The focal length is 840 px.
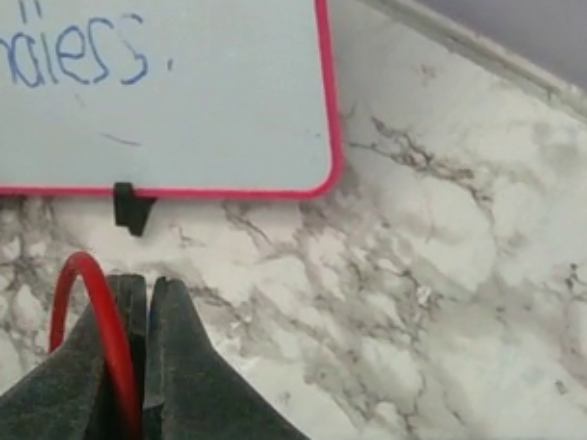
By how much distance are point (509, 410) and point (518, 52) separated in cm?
24.1

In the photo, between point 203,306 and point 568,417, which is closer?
point 568,417

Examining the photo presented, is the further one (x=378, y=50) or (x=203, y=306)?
(x=378, y=50)

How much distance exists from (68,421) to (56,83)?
1.709 ft

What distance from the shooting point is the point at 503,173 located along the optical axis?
0.53 metres

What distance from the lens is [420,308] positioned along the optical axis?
50.9 centimetres

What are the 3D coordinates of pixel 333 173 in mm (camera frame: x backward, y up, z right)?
(-519, 28, 23)

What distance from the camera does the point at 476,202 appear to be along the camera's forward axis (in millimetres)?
530

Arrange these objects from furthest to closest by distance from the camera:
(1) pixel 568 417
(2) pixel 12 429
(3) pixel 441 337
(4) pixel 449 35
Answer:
1. (4) pixel 449 35
2. (3) pixel 441 337
3. (1) pixel 568 417
4. (2) pixel 12 429

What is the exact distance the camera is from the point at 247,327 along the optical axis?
0.54 m

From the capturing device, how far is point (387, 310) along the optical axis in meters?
0.51

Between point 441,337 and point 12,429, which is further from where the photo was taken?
point 441,337

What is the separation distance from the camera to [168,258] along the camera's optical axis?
0.58 meters

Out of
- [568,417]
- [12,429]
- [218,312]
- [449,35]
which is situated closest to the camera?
[12,429]

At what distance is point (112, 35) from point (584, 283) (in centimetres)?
32.4

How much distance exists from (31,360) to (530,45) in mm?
398

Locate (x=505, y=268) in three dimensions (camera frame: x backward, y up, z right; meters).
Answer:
(-0.506, -0.028, 0.120)

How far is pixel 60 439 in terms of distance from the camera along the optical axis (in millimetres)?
76

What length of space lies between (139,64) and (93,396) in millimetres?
473

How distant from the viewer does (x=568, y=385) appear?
1.528 ft

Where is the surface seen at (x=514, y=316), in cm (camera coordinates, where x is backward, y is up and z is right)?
(-49.1, -5.4, 12.2)

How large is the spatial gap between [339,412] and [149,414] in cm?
42.0

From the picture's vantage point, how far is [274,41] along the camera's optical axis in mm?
499
